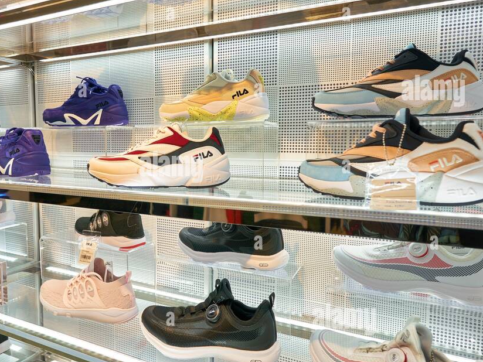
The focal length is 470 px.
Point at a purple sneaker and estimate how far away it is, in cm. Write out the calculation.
Pixel: (89, 107)
Endpoints: (41, 115), (123, 101)
Apparent span = √((123 - 41)² + (115 - 101)²) = 83 px
Physical span ≈ 22.2 cm
Distance = focal length × physical span / apparent span = 470 × 22.2 / 83 = 125.7 cm
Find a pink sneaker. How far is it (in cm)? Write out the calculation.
Pixel: (92, 295)
Endpoints: (40, 294), (133, 297)
Apparent span = √((133 - 40)² + (297 - 294)²) = 93 px
Physical span ≈ 22.4 cm
Distance = focal length × physical span / apparent span = 470 × 22.4 / 93 = 113.2 cm
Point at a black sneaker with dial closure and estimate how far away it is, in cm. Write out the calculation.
Pixel: (216, 328)
Endpoints: (140, 325), (276, 333)
Apparent span = √((276 - 140)² + (333 - 325)²) = 136 px
Physical span ≈ 27.7 cm
Distance = focal length × physical span / apparent span = 470 × 27.7 / 136 = 95.7 cm
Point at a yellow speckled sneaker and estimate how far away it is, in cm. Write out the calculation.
Pixel: (222, 99)
Endpoints: (160, 110), (265, 92)
Apparent span = √((265 - 160)² + (110 - 92)²) = 107 px
Physical span ≈ 24.4 cm
Distance = focal length × physical span / apparent span = 470 × 24.4 / 107 = 107.2 cm
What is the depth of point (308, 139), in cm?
112.2
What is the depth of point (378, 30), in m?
1.03
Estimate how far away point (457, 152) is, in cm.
74.9
